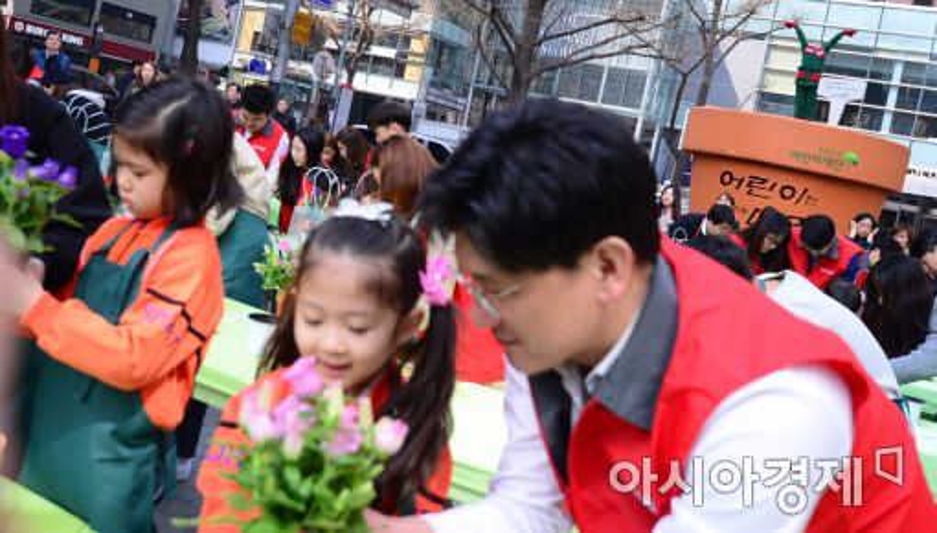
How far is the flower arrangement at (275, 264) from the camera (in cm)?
333.4
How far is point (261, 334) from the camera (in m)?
3.297
